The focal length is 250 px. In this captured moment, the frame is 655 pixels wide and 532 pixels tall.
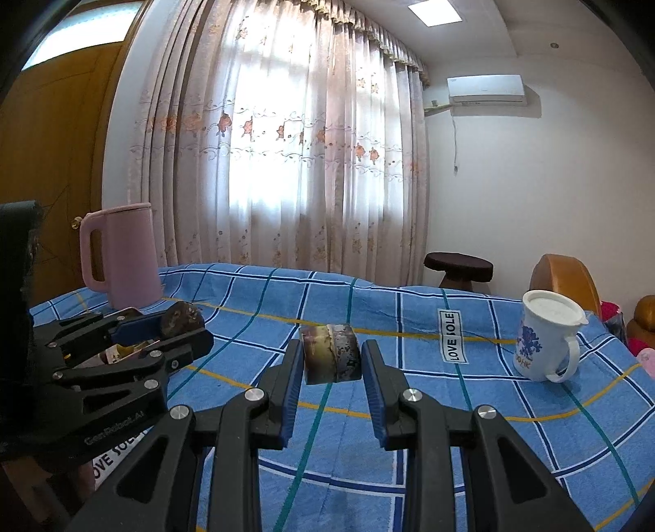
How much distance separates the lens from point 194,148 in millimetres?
893

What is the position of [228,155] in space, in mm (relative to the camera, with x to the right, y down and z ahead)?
(-480, -593, 1005)

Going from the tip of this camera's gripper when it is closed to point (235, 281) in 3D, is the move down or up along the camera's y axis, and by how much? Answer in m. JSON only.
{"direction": "up", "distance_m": 0.037}

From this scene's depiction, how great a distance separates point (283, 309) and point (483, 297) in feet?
1.08

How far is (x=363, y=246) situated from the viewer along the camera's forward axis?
181.6cm

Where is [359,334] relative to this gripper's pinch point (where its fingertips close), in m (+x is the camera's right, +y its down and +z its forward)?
(0.041, 0.039, 0.229)

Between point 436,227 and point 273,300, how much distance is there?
2321mm

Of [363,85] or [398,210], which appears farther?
[398,210]

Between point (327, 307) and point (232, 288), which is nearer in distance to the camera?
point (327, 307)

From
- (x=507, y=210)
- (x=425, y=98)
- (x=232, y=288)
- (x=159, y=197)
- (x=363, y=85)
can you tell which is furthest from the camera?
(x=425, y=98)

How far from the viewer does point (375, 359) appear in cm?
10.2

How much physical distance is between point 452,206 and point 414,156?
616 millimetres

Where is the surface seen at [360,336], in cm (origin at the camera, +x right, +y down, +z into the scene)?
(4.3, 7.8, 35.1)

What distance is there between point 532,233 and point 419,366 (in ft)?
7.42

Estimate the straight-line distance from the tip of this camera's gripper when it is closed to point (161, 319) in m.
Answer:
0.12

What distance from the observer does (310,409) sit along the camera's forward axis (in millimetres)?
219

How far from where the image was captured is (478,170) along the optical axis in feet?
6.30

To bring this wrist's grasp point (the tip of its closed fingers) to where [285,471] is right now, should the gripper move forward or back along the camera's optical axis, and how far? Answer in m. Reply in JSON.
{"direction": "forward", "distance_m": 0.020}

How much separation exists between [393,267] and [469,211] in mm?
967

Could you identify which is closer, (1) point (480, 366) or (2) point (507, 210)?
(1) point (480, 366)

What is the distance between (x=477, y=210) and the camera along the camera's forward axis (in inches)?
79.92

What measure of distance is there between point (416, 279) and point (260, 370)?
2.35 meters

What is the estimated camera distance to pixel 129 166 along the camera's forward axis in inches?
27.38

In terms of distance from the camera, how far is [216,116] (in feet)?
3.05

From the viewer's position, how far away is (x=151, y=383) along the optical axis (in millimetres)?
84

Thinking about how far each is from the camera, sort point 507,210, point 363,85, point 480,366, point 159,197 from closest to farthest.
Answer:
point 480,366
point 159,197
point 363,85
point 507,210

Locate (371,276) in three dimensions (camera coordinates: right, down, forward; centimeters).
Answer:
(32.8, -4.0, 197.5)
